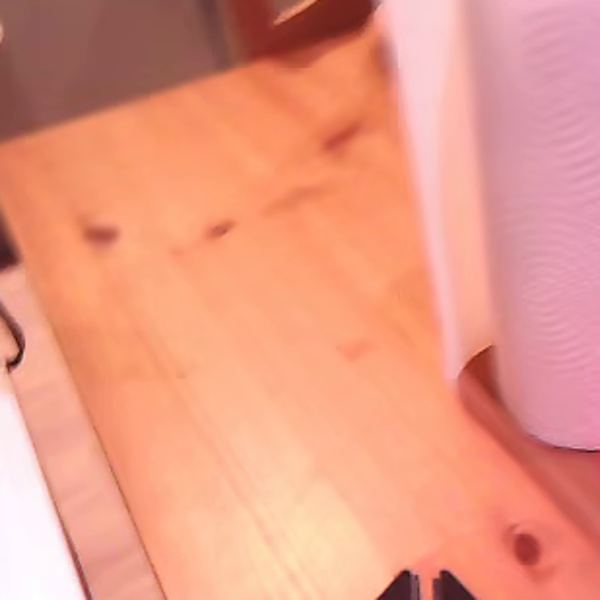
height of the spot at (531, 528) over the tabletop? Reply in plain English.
Its height is 0.0 cm.
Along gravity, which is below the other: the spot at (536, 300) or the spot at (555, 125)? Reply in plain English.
It's the spot at (536, 300).
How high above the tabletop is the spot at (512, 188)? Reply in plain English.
Its height is 13.1 cm.
